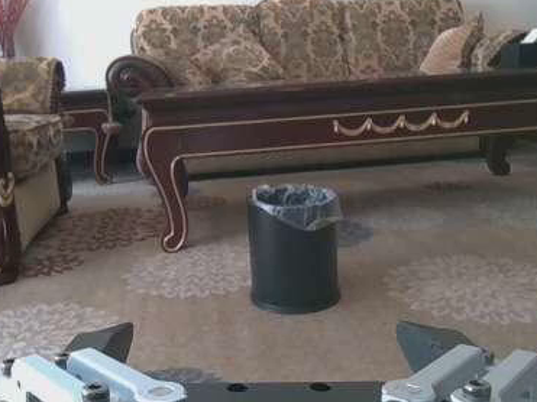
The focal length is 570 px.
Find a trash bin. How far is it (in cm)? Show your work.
Location: (294, 247)
Edges: (294, 185), (294, 313)
Size in the image = 313 - 185 = 128 px
Real size ~ 31.6 cm
Distance = focal length * real size / size in the image = 570 * 31.6 / 128 = 140.7 cm
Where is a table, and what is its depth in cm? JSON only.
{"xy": [392, 116], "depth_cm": 185.0}
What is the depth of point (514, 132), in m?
1.822
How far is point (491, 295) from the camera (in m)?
1.378
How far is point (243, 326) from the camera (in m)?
1.309
